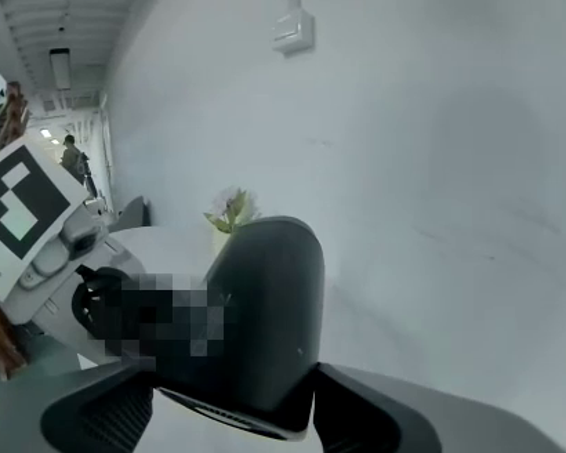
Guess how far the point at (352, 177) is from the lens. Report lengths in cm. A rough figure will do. Roughly 44 centimetres.
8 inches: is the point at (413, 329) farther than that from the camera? Yes.
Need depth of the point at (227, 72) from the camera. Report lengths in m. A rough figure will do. Roughly 0.59 metres.
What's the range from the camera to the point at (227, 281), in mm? Roughly 100 millimetres.
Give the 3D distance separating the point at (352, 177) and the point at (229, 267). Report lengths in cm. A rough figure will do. Roughly 39 centimetres.
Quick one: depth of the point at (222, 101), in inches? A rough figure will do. Roughly 25 inches.
